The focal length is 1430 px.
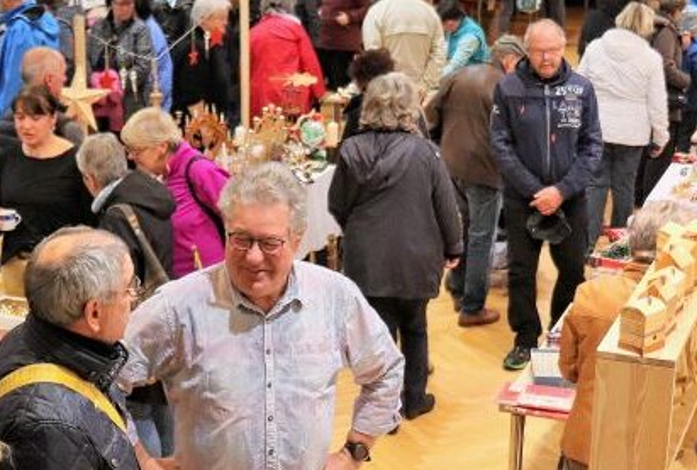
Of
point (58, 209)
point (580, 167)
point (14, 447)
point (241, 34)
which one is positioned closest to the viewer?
point (14, 447)

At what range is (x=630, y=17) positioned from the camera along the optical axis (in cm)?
800

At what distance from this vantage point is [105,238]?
3.14m

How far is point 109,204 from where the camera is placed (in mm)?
5343

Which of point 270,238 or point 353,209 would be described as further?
point 353,209

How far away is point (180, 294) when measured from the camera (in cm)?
352

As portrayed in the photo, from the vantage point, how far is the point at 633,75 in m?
7.85

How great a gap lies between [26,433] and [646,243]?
3168 millimetres

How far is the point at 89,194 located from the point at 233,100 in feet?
11.6

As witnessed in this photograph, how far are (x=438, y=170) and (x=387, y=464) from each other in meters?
1.30

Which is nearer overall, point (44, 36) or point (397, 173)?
point (397, 173)

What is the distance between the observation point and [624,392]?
120 inches

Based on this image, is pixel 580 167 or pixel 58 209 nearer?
pixel 58 209

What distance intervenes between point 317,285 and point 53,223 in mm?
2446

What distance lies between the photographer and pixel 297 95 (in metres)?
9.07

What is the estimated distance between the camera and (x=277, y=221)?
3407 mm

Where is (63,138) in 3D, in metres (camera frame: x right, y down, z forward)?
(-1.23, -0.42, 6.15)

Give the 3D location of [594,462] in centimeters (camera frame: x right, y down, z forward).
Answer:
(55, 51, 316)

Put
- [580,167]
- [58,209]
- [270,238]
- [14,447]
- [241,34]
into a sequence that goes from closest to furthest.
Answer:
[14,447], [270,238], [58,209], [580,167], [241,34]

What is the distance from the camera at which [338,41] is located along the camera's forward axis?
11.7 m

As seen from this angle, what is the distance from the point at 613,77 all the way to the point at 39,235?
3.53m

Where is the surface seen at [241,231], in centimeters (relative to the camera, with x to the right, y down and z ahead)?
(-26, -1, 341)

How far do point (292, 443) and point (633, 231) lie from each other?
2378 mm
